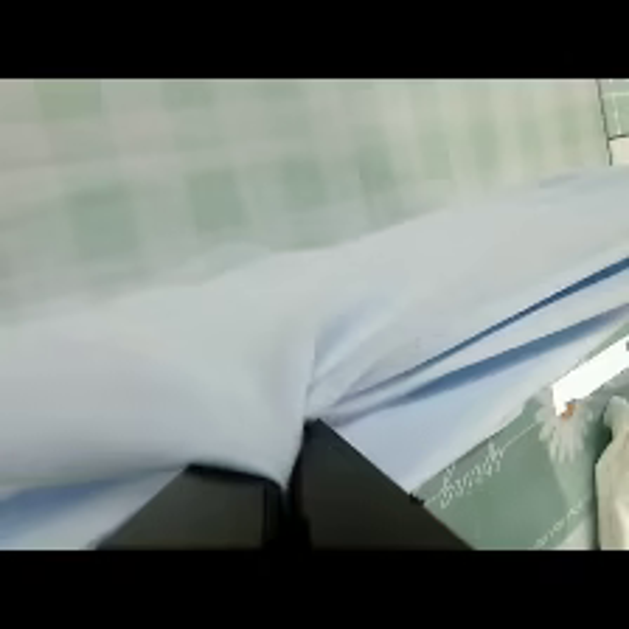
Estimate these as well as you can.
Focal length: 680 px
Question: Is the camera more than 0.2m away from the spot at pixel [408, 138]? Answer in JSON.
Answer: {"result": true}

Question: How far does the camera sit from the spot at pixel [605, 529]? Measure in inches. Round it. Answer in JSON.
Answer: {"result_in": 29}

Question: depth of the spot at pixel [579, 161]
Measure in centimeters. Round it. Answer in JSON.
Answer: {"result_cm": 71}

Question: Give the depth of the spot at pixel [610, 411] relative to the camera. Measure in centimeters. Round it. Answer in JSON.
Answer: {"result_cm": 75}

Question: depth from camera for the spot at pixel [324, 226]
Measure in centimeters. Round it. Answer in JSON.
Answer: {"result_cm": 49}

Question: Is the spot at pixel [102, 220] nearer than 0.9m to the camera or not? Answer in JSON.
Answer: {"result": true}

